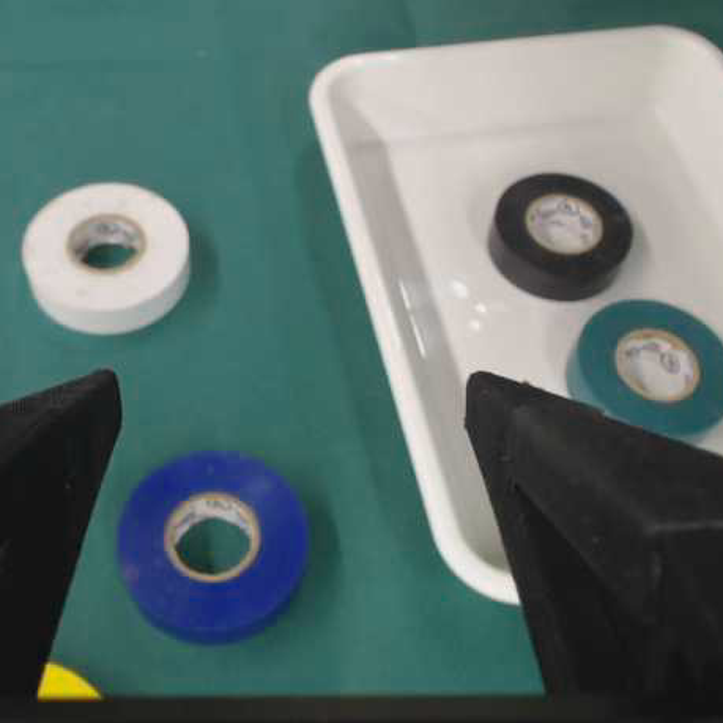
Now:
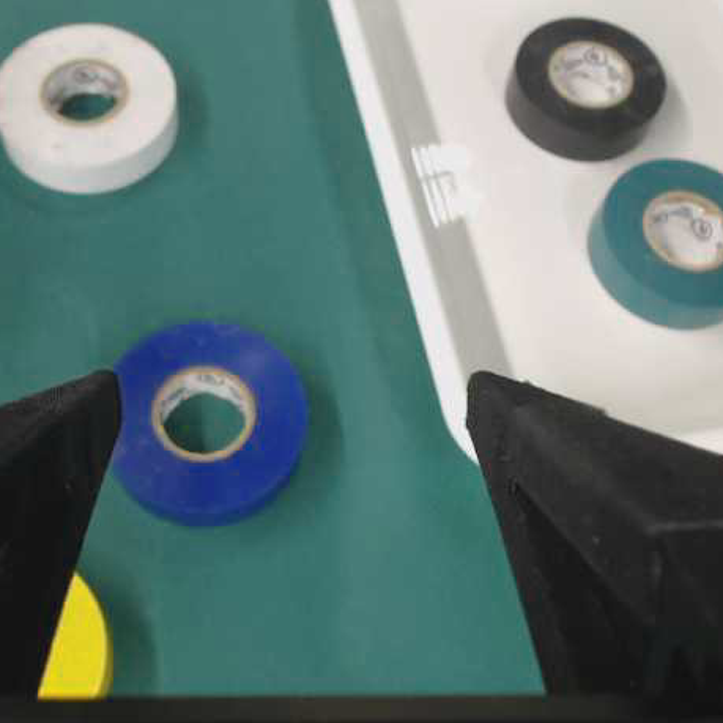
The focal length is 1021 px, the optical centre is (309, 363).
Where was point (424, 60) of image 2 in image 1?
[413, 212]
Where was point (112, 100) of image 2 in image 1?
[131, 250]
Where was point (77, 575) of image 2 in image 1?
[94, 689]
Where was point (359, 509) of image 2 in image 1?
[357, 626]
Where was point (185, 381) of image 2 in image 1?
[195, 507]
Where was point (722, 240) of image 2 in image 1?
[688, 372]
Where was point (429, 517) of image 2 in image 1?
[422, 633]
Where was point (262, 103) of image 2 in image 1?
[266, 251]
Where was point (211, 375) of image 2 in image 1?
[220, 501]
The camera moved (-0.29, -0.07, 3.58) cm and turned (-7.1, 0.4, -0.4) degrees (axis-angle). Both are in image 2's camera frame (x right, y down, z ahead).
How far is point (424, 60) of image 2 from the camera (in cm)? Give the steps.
In image 1: (413, 212)
Lens distortion: small
Corrected for the turn = (413, 212) rotated by (7.1, -0.4, 0.4) degrees = (410, 80)
Parallax in y = 80 - 60 = 20 px
Pixels from centre = 80 - 363 = -283 px
Depth = (focal length × move down - pixels from centre × move ahead) / parallax = (1021 × (-0.07) - (-283) × 3.58) / 20 = (-71.47 - (-1013.14)) / 20 = 941.67 / 20 = 47.1 cm
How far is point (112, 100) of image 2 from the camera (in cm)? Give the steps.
In image 1: (131, 250)
Lens distortion: small
Corrected for the turn = (131, 250) rotated by (7.1, -0.4, 0.4) degrees = (121, 118)
Parallax in y = 118 - 100 = 18 px
Pixels from centre = 118 - 363 = -245 px
Depth = (focal length × move down - pixels from centre × move ahead) / parallax = (1021 × (-0.07) - (-245) × 3.58) / 18 = (-71.47 - (-877.1)) / 18 = 805.63 / 18 = 44.8 cm
